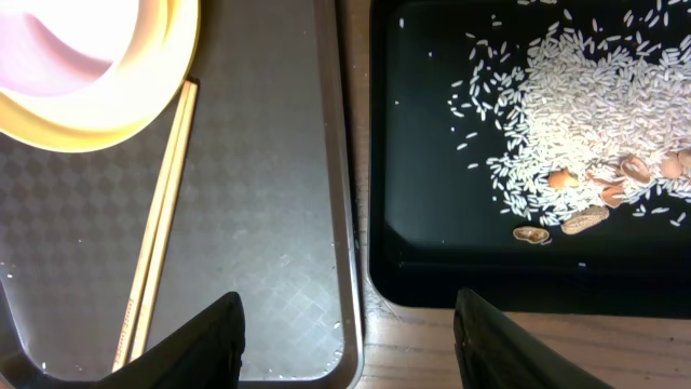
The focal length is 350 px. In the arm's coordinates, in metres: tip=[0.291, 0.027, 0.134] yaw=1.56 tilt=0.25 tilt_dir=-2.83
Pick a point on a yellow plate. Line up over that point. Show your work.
Yellow plate: pixel (133, 106)
Going straight down, the gripper lands at: (360, 205)
Error right in the picture: about -0.149 m
Error up in the picture: about 0.064 m
Picture right, in the arm's axes = (cos(yaw), sin(yaw)) = (cos(1.56), sin(1.56)) = (0.011, 1.000)
Picture up, in the arm's axes = (-sin(yaw), cos(yaw)) = (-1.000, 0.011)
Move = error right * picture right + error up * picture up = -0.149 * (0.011, 1.000) + 0.064 * (-1.000, 0.011) = (-0.066, -0.148) m
Goal = tip + move = (0.291, 0.027) + (-0.066, -0.148) = (0.225, -0.121) m
Length of the move = sqrt((-0.066)^2 + (-0.148)^2) = 0.162 m
Already lined up (within 0.02 m)? 0.162 >= 0.02, so no
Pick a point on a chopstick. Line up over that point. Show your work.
Chopstick: pixel (174, 139)
Going straight down, the gripper lands at: (360, 205)
Error right in the picture: about -0.124 m
Error up in the picture: about 0.043 m
Picture right, in the arm's axes = (cos(yaw), sin(yaw)) = (cos(1.56), sin(1.56)) = (0.011, 1.000)
Picture up, in the arm's axes = (-sin(yaw), cos(yaw)) = (-1.000, 0.011)
Move = error right * picture right + error up * picture up = -0.124 * (0.011, 1.000) + 0.043 * (-1.000, 0.011) = (-0.044, -0.124) m
Goal = tip + move = (0.291, 0.027) + (-0.044, -0.124) = (0.247, -0.097) m
Length of the move = sqrt((-0.044)^2 + (-0.124)^2) = 0.132 m
Already lined up (within 0.02 m)? 0.132 >= 0.02, so no
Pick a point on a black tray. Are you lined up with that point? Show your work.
Black tray: pixel (612, 270)
Going straight down, the gripper lands at: (360, 205)
Error right in the picture: about 0.167 m
Error up in the picture: about -0.040 m
Picture right, in the arm's axes = (cos(yaw), sin(yaw)) = (cos(1.56), sin(1.56)) = (0.011, 1.000)
Picture up, in the arm's axes = (-sin(yaw), cos(yaw)) = (-1.000, 0.011)
Move = error right * picture right + error up * picture up = 0.167 * (0.011, 1.000) + (-0.040) * (-1.000, 0.011) = (0.042, 0.167) m
Goal = tip + move = (0.291, 0.027) + (0.042, 0.167) = (0.333, 0.194) m
Length of the move = sqrt(0.042^2 + 0.167^2) = 0.172 m
Lined up (within 0.02 m)? 0.172 >= 0.02, so no
